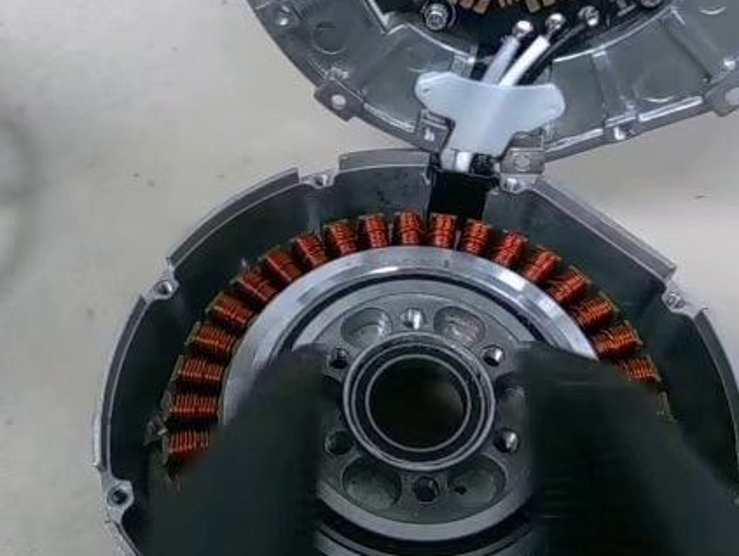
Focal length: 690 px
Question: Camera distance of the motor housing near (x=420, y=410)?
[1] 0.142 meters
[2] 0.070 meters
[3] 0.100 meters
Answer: 3

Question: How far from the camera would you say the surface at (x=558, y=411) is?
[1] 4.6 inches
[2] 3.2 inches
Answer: 2

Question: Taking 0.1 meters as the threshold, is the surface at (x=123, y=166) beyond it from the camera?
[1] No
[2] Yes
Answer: 2

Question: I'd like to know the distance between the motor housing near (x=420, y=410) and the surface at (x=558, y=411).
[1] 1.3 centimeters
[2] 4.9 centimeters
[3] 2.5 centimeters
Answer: 3

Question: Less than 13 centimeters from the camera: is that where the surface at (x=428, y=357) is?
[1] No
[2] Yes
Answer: 2

